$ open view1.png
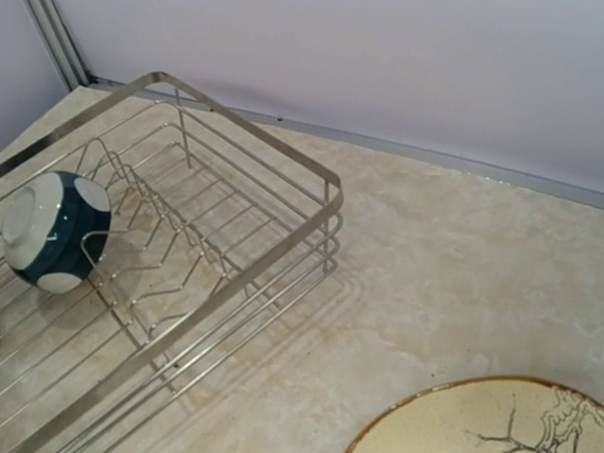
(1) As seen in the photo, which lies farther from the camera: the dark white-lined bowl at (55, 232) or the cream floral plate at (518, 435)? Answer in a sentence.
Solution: Between the cream floral plate at (518, 435) and the dark white-lined bowl at (55, 232), the one that lies farther from the camera is the dark white-lined bowl.
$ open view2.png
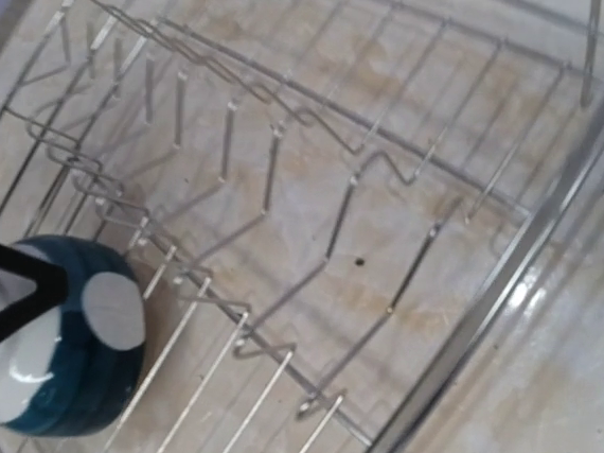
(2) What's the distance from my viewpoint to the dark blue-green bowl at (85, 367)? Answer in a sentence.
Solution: From the viewpoint of this photo, the dark blue-green bowl at (85, 367) is 24.2 centimeters away.
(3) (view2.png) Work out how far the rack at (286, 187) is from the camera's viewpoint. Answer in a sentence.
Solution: The z-distance from the camera to the rack at (286, 187) is 28.5 centimeters.
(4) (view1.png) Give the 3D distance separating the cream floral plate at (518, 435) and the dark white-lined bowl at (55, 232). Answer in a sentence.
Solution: The 3D distance between the cream floral plate at (518, 435) and the dark white-lined bowl at (55, 232) comes to 38.4 centimeters.
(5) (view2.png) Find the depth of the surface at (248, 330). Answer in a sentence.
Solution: The z-distance from the camera to the surface at (248, 330) is 27.1 centimeters.
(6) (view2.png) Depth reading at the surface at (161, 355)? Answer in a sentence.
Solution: The range from the camera to the surface at (161, 355) is 29.7 centimeters.
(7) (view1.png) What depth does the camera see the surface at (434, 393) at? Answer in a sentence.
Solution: As far as I can tell, the surface at (434, 393) is 32.5 centimeters from the camera.
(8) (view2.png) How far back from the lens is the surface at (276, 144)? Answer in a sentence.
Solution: Looking through the camera, the surface at (276, 144) is about 29.3 centimeters away.
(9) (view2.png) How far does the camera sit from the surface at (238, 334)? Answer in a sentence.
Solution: From the lens, the surface at (238, 334) is about 27.7 centimeters away.
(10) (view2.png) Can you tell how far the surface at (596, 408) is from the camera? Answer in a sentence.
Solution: The surface at (596, 408) sits 18.7 centimeters from the camera.
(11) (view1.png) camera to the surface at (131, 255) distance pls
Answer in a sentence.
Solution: As far as I can tell, the surface at (131, 255) is 54.3 centimeters from the camera.
